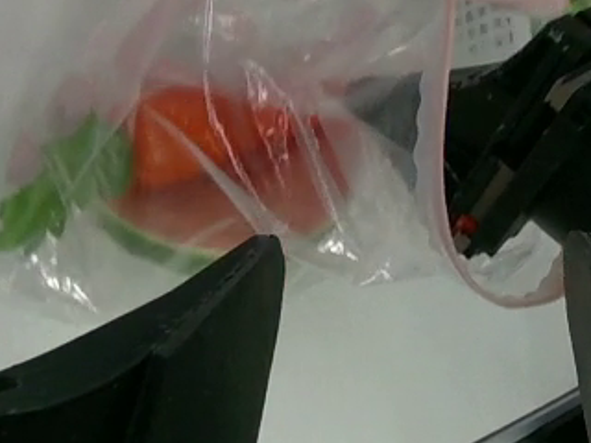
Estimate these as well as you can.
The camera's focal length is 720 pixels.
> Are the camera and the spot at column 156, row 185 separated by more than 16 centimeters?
yes
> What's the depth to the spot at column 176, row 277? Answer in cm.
About 37.4 centimeters.
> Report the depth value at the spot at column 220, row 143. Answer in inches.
It's about 13.5 inches away.
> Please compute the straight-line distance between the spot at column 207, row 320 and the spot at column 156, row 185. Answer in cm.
Best guess: 24.9 centimeters.
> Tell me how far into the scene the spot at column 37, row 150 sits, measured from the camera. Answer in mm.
339 millimeters from the camera.
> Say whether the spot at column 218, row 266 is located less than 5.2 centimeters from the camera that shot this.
no
